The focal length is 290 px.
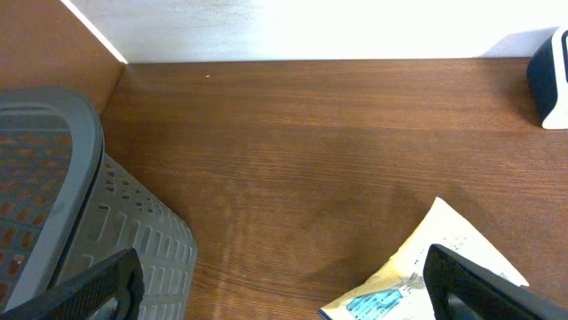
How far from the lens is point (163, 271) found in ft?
1.057

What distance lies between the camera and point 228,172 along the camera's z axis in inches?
19.31

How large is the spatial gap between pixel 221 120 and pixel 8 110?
325mm

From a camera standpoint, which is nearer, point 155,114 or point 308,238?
point 308,238

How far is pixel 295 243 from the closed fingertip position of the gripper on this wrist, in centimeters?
33.6

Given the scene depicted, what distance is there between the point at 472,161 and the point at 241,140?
369 millimetres

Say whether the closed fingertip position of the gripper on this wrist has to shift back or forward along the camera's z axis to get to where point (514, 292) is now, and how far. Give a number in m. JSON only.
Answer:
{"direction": "back", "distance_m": 0.030}

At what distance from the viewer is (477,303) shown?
0.225 feet

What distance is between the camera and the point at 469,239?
33.7 cm

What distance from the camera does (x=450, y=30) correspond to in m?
0.464

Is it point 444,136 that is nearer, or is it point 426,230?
point 426,230

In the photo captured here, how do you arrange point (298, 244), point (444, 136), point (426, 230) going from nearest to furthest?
point (426, 230), point (298, 244), point (444, 136)

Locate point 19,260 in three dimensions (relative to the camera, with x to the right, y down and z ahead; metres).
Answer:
(-0.347, 0.130, 0.373)

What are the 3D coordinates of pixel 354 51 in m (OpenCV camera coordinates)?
(0.128, -0.204, 0.534)

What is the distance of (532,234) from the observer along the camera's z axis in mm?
370

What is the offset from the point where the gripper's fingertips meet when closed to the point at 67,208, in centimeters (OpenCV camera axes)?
(-13.0, -0.5, 7.5)

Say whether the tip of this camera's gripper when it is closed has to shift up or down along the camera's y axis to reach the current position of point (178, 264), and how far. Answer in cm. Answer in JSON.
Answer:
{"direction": "down", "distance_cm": 9.8}

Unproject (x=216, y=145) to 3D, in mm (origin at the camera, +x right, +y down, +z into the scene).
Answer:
(-123, -28, 519)

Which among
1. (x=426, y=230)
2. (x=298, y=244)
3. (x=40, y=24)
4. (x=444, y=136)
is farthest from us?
(x=40, y=24)

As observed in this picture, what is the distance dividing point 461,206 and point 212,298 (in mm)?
372

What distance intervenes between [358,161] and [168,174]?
0.330m

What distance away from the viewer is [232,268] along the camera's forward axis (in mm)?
420

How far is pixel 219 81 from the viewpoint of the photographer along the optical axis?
58.6 cm

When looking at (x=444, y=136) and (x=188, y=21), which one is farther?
(x=188, y=21)

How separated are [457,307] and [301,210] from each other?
1.193 ft

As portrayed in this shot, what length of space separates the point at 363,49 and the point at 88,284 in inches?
21.57

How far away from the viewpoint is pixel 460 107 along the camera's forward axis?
46.5 centimetres
